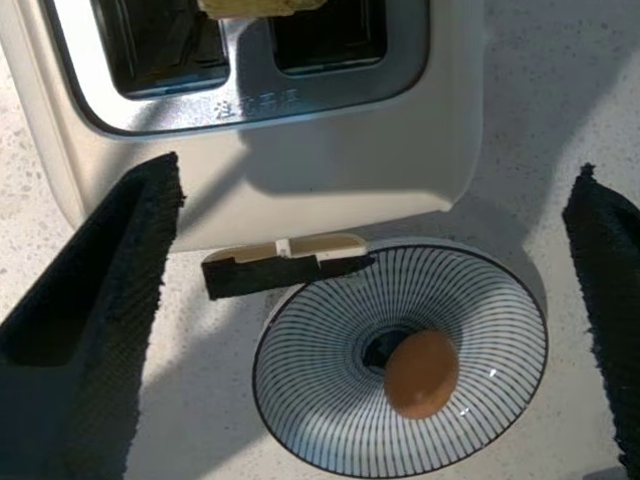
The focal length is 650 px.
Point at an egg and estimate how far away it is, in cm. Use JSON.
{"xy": [419, 380], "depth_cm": 38.1}
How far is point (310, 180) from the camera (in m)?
0.162
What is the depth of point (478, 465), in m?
0.488
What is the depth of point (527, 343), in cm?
40.6
